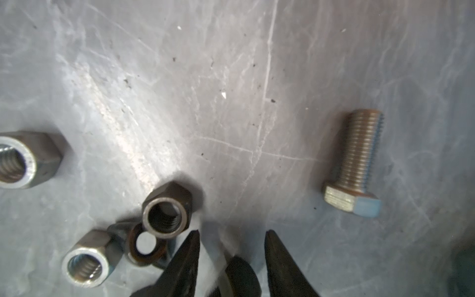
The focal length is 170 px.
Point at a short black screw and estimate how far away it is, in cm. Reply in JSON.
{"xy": [239, 270], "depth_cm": 9.8}
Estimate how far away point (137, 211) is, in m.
0.097
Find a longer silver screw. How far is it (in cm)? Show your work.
Position in the image: (357, 159)
Opposite edges: (351, 212), (354, 110)
Apparent size = √((354 - 351)² + (212 - 110)²) = 102 px
Actual size ≈ 4.9 cm
Distance = focal length · actual size / apparent size = 170 · 4.9 / 102 = 8.2 cm
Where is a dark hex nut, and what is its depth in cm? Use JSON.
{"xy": [167, 208], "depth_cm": 9.6}
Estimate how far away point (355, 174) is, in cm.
8.5
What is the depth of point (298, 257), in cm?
11.2
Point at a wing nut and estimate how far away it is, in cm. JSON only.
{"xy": [145, 244], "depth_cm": 8.9}
